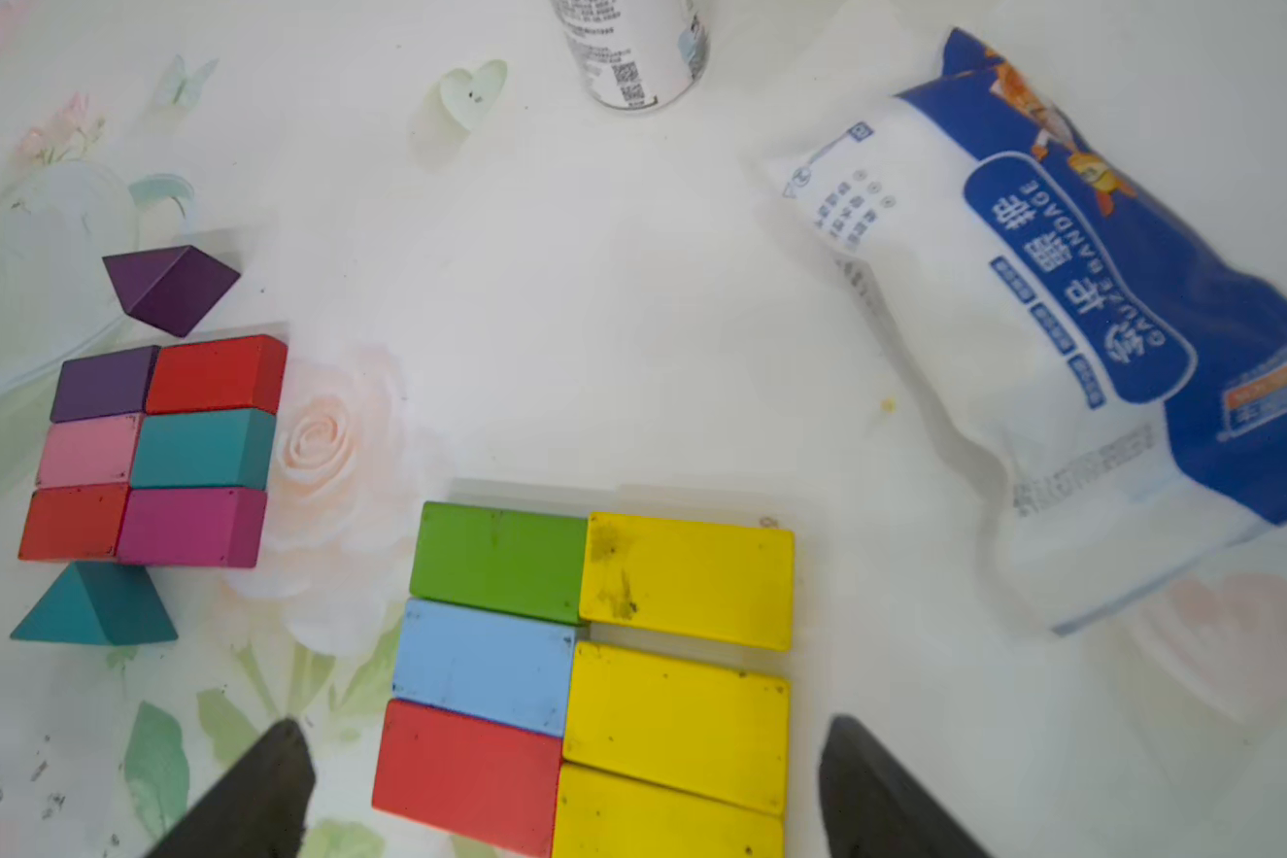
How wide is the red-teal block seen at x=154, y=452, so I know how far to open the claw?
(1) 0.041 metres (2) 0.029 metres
(2)
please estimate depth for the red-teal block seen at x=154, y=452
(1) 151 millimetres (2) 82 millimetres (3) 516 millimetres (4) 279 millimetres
(4)
